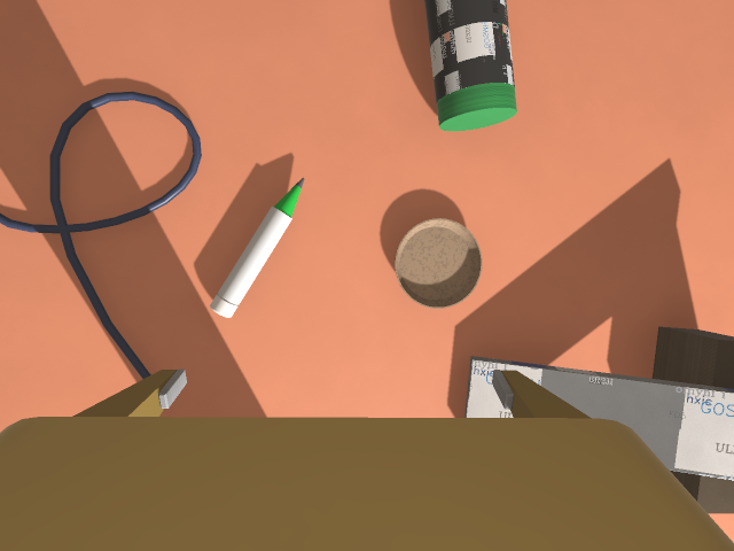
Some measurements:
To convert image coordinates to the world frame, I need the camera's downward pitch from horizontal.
81 deg
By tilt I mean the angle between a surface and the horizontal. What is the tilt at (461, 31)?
32 deg
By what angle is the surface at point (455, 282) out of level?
1 deg
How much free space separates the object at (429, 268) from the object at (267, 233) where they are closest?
7.5 cm
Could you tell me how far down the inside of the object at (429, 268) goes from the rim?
0.8 cm
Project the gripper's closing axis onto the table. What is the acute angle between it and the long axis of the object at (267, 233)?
58 deg
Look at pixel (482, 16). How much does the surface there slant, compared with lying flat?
2 deg
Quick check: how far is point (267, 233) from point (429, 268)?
11.7 cm
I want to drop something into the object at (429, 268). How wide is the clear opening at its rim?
6.2 cm
